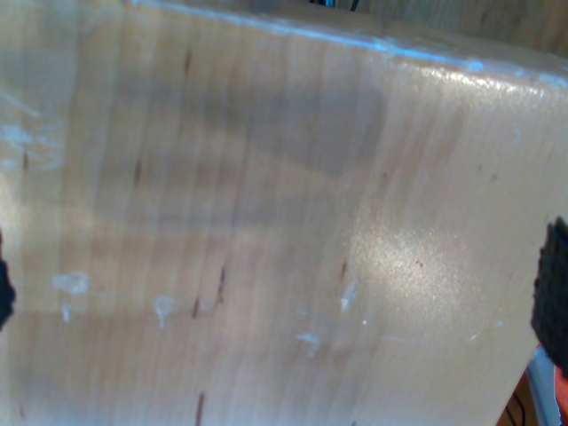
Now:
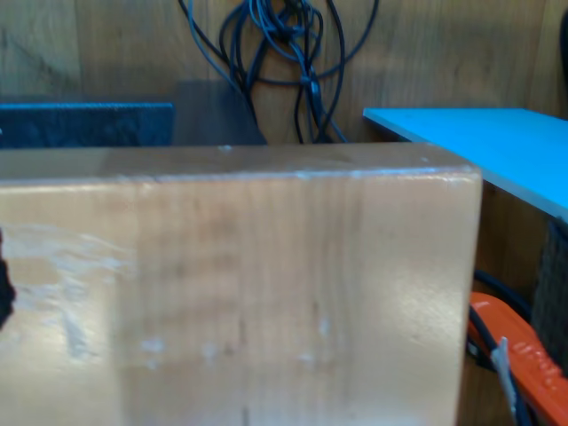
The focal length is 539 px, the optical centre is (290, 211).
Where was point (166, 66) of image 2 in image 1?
out of view
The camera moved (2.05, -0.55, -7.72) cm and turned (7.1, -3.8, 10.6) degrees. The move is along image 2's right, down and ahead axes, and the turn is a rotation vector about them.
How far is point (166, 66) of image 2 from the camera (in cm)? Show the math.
Match in image 1: out of view, so can't triangulate
Estimated depth ≈ 43.5 cm
